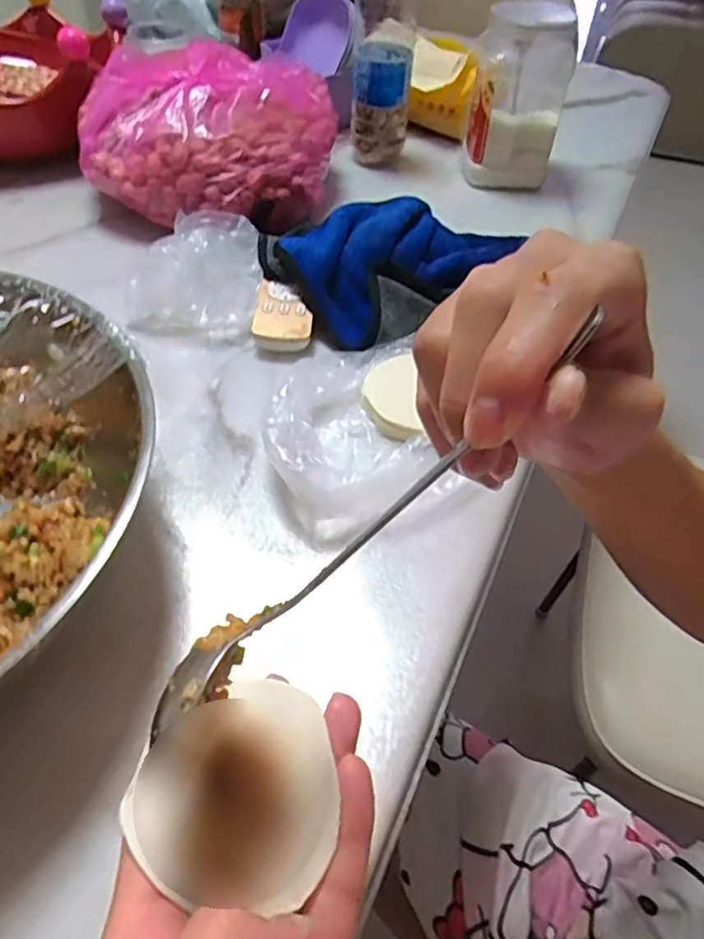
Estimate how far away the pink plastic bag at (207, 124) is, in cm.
60.5
